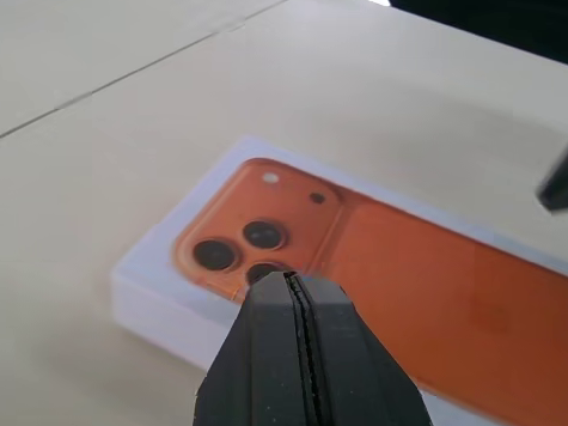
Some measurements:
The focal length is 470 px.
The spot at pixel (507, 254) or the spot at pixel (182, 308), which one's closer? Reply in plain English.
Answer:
The spot at pixel (182, 308) is closer.
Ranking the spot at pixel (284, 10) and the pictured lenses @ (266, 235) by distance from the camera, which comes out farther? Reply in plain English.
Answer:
The spot at pixel (284, 10) is farther.
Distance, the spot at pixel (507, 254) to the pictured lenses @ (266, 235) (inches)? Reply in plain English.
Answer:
Close to 3.5 inches.
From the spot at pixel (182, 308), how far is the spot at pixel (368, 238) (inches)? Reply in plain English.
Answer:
2.8 inches
